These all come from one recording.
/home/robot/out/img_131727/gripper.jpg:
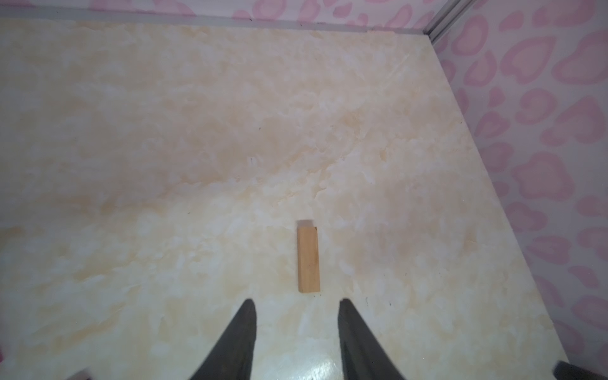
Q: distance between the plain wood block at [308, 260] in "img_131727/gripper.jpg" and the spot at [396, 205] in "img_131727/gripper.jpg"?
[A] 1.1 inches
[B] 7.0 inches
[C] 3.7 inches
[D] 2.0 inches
B
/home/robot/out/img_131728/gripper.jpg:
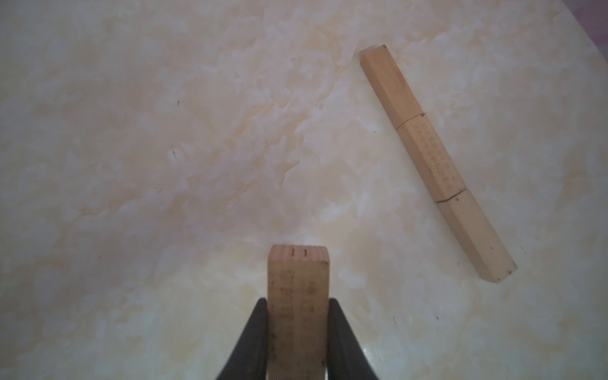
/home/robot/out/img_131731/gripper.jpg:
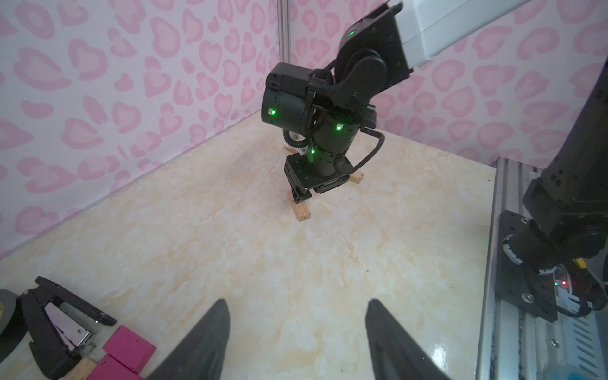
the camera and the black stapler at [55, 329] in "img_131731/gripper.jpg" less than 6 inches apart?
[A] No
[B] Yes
A
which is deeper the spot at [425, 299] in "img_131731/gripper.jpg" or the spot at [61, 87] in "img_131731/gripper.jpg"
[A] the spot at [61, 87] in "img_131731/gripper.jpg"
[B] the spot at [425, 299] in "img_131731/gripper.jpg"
A
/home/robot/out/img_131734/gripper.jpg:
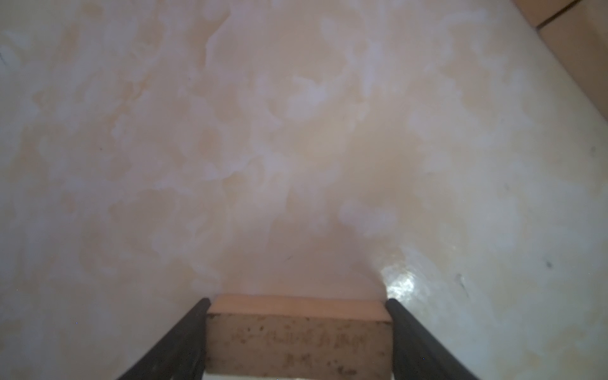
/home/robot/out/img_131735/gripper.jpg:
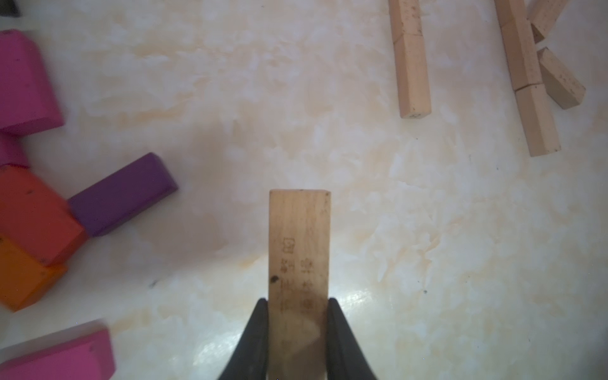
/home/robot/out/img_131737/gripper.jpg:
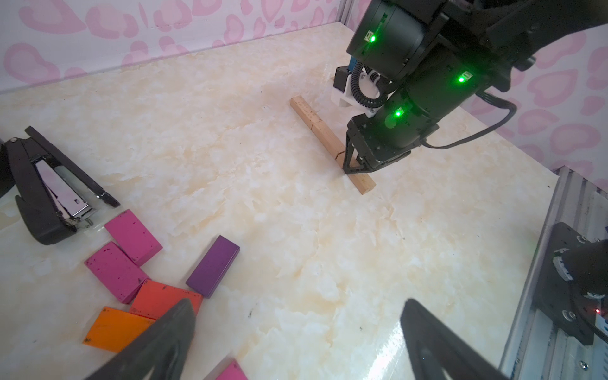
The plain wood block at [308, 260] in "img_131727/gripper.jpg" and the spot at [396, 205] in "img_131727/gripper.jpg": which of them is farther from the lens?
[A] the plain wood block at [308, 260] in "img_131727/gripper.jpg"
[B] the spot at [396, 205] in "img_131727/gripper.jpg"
B
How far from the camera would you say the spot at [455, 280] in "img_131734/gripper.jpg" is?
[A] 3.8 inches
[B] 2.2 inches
A
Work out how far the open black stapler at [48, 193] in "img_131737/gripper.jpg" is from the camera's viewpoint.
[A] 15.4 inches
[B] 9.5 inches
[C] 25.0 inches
B
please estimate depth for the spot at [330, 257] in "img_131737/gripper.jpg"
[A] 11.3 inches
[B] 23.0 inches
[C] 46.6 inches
A
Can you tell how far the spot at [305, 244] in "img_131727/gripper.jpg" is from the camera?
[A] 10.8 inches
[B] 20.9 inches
A
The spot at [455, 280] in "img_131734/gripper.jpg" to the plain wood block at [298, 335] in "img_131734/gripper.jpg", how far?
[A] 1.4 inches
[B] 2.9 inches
B
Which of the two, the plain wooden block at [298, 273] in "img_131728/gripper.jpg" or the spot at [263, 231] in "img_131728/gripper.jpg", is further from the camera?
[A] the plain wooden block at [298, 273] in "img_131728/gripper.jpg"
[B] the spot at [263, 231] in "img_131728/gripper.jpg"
B
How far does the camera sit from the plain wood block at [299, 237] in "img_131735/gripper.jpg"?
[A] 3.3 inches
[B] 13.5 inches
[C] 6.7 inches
A
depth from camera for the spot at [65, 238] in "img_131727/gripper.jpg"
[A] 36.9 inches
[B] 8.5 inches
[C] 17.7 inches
B
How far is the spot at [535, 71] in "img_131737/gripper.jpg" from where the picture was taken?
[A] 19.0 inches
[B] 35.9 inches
A
